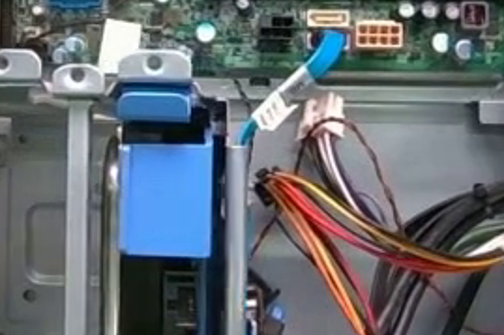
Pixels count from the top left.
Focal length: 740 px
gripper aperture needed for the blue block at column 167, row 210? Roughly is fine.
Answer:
0.02 m
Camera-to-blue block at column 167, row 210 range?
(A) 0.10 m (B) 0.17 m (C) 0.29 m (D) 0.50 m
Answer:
(B) 0.17 m
